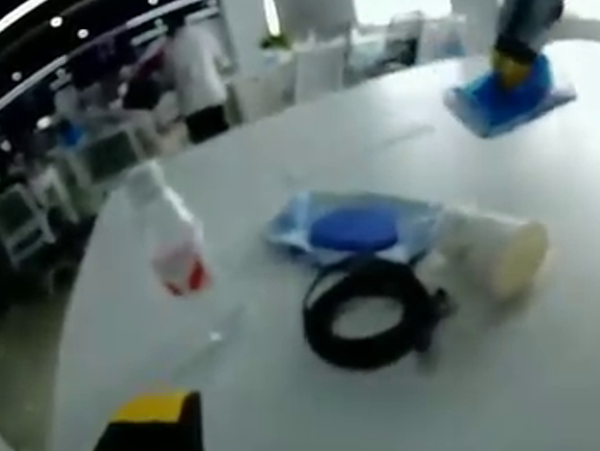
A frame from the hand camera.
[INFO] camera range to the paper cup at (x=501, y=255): 0.241 meters
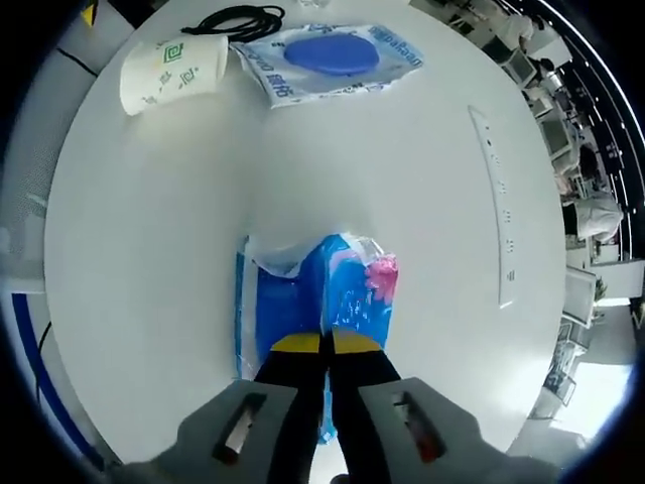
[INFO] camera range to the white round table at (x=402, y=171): 0.189 meters
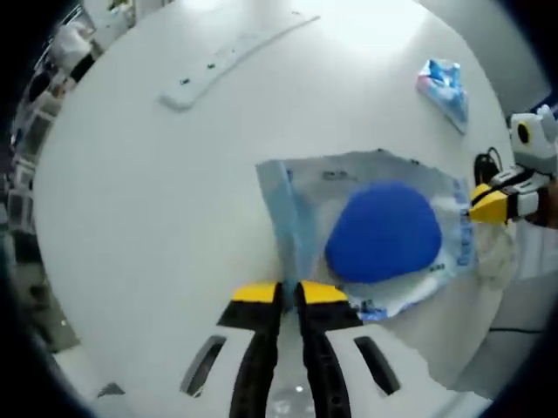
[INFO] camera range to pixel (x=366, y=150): 0.147 meters
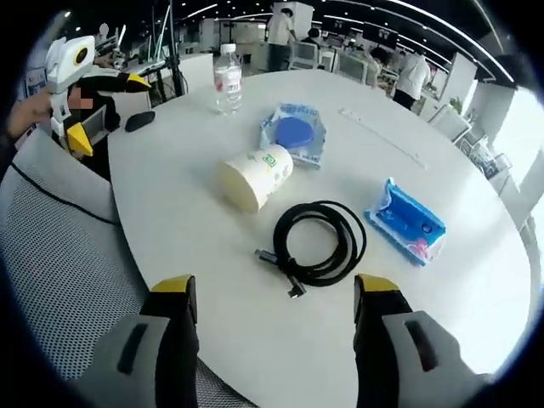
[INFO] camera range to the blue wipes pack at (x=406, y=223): 0.218 meters
